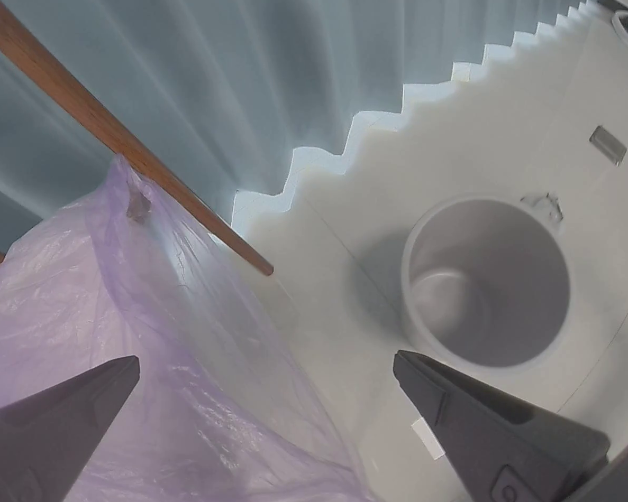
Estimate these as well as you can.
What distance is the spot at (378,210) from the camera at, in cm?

62.8

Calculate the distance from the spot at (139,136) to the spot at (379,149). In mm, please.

570

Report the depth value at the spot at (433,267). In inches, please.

20.7

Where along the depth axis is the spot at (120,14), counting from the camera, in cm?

21.9

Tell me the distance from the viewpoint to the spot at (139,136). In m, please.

0.325

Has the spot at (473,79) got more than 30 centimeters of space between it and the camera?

yep

